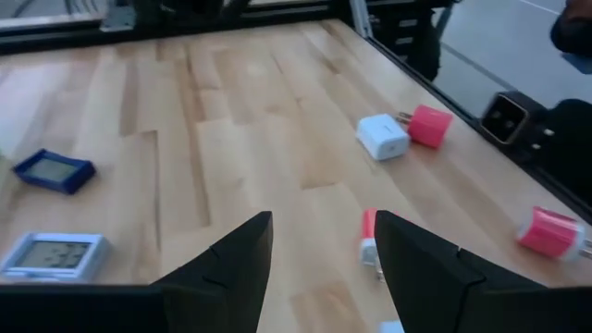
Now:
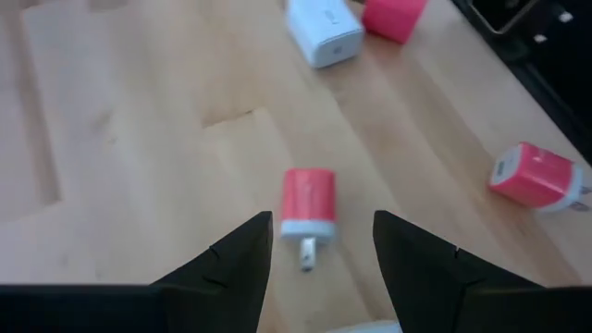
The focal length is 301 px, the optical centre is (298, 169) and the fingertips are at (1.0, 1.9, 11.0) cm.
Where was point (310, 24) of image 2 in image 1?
[374, 132]
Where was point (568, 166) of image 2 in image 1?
[571, 222]
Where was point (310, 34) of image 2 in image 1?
[374, 138]
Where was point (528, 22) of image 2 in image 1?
[524, 136]
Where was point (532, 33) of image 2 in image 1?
[529, 143]
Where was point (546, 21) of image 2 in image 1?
[536, 135]
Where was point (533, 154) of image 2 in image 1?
[541, 212]
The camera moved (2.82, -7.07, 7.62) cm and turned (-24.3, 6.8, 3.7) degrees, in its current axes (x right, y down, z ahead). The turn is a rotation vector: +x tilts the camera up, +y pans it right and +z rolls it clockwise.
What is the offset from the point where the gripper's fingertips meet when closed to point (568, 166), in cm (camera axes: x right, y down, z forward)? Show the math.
Match in image 1: (571, 222)
Lens distortion: small
Without the rotation = (571, 222) rotated by (24.3, -6.8, -3.7) degrees = (517, 77)
Shift in y = 77 - 166 = -89 px
Pixels from centre = 77 - 169 = -92 px
Depth = (focal length · move down - pixels from centre · move ahead) / shift = (301 · (-7.07) - (-92) · 7.62) / (-89) = (-2128.07 - (-701.04)) / (-89) = -1427.03 / (-89) = 16.0 cm
Right of the camera ≈ 14.6 cm
Down from the camera ≈ -0.1 cm
From the fingertips = (right, down, depth) - fingertips = (14.6, -0.1, 16.0) - (1.0, 1.9, 11.0) = (13.6, -2.0, 5.0) cm
Would the fingertips close on that exact spot? no
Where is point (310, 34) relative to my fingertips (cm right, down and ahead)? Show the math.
Match in image 1: (374, 138)
Lens distortion: small
Without the rotation = (374, 138) rotated by (24.3, -6.8, -3.7) degrees = (338, -8)
Shift in y = -8 - 34 = -42 px
Pixels from centre = -8 - 169 = -177 px
Depth = (focal length · move down - pixels from centre · move ahead) / shift = (301 · (-7.07) - (-177) · 7.62) / (-42) = (-2128.07 - (-1348.74)) / (-42) = -779.33 / (-42) = 18.6 cm
Right of the camera = (x - centre x) · depth / focal length = (310 - 298) · 18.6 / 301 = 0.7 cm
Down from the camera = (y - centre y) · depth / focal length = (34 - 169) · 18.6 / 301 = -8.3 cm
From the fingertips = (right, down, depth) - fingertips = (0.7, -8.3, 18.6) - (1.0, 1.9, 11.0) = (-0.3, -10.2, 7.6) cm
Would the fingertips close on that exact spot? no
